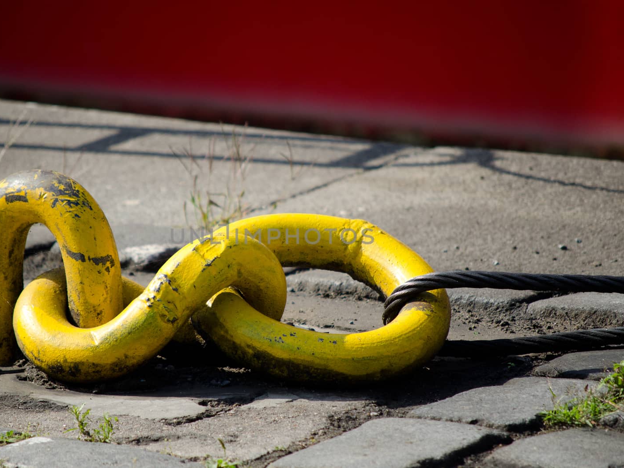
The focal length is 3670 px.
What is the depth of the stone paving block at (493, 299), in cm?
503.9
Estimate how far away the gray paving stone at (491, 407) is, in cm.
467.0
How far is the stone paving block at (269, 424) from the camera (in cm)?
465.4
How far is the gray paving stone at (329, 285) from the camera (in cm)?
516.5
